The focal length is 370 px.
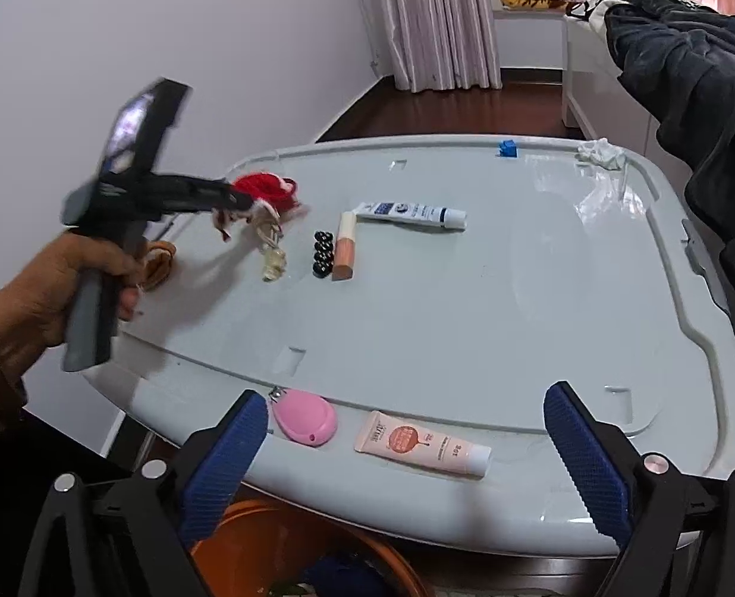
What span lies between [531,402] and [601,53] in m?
0.87

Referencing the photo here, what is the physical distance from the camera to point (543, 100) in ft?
4.78

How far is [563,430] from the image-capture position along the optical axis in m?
0.09

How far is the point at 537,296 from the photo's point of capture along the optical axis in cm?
25.2

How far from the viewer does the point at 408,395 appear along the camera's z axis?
0.23 metres

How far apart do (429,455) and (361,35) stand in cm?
197.7

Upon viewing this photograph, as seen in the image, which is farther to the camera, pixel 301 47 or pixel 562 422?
pixel 301 47

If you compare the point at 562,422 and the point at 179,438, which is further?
the point at 179,438

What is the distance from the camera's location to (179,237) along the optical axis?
0.46 m

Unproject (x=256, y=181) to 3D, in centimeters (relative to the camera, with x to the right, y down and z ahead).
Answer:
(-12.5, -12.7, 37.6)

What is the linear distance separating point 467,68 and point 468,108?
0.32 m

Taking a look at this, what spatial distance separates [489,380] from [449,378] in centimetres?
2.5

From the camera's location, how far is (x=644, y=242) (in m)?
0.26

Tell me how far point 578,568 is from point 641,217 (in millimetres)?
463

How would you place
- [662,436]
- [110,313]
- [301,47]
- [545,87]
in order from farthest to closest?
[545,87], [301,47], [110,313], [662,436]

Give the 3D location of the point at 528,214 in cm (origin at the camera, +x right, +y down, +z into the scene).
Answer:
(15.2, -8.0, 31.7)

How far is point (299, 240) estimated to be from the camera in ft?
1.23

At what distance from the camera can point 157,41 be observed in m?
0.57

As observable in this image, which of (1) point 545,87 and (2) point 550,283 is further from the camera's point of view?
(1) point 545,87

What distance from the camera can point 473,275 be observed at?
0.931 feet

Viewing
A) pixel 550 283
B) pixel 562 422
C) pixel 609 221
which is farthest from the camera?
pixel 609 221

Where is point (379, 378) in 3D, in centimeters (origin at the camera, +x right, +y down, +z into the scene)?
(0.8, 5.3, 24.0)

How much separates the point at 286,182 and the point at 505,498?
1.200ft
